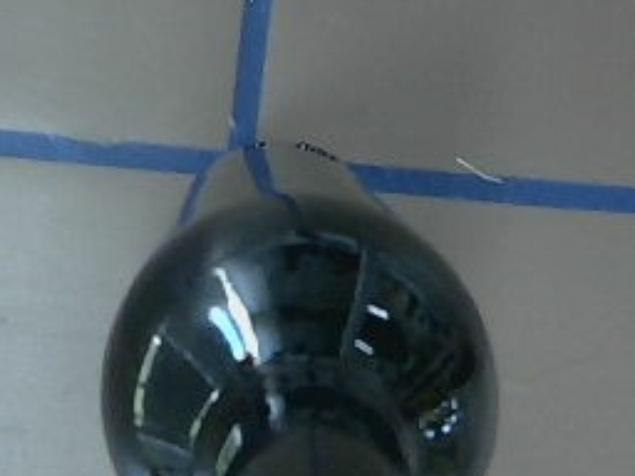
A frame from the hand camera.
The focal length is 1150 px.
Could you estimate how far point (169, 169) is from the camera (meters)?
0.409m, roughly.
I wonder if point (460, 75) is further away from the camera than point (417, 276). Return a boolean.
True
Estimate how far point (23, 427) lies from point (169, 169) in the physical scene. Measure in meters.
About 0.109m apart.
How far into the scene is point (102, 293), counting from the camera (meters)?
Maybe 0.414m.
